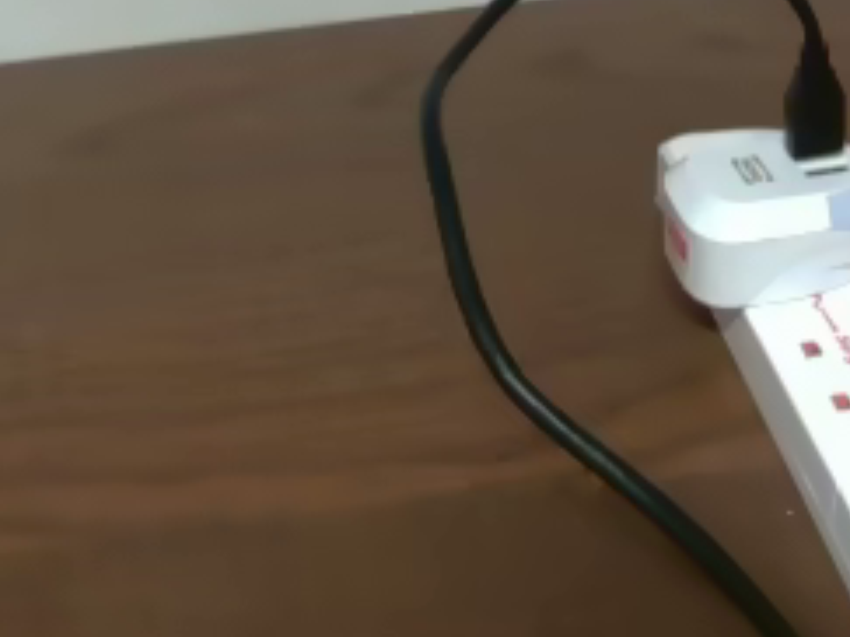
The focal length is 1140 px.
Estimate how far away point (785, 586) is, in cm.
28.5
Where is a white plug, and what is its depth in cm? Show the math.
Position in the image: (781, 225)
Opposite edges: (783, 138), (783, 299)
Apparent size = 299 - 138 = 161 px
True size ≈ 5.0 cm
Distance = focal length * true size / apparent size = 1140 * 5.0 / 161 = 35.4 cm
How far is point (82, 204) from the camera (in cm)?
49.1
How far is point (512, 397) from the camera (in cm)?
35.0
